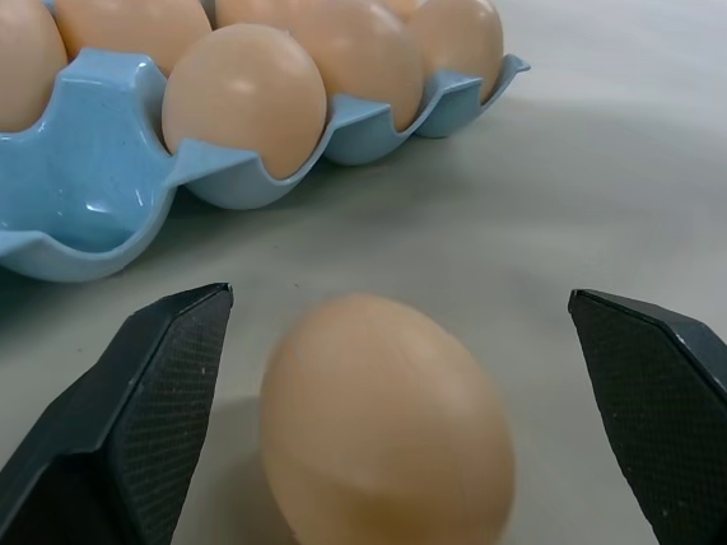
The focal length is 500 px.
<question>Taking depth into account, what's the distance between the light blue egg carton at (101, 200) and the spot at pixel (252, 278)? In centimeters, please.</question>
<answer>4.3 cm</answer>
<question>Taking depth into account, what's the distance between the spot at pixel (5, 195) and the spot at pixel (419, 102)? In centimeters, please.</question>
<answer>11.9 cm</answer>
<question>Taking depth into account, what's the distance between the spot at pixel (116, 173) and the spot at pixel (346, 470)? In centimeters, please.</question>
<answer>9.7 cm</answer>
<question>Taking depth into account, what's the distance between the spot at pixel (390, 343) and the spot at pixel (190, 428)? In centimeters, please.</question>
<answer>3.4 cm</answer>
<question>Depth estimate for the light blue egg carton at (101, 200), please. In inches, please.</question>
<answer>4.9 in</answer>
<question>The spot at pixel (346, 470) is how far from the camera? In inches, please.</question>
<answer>2.9 in</answer>
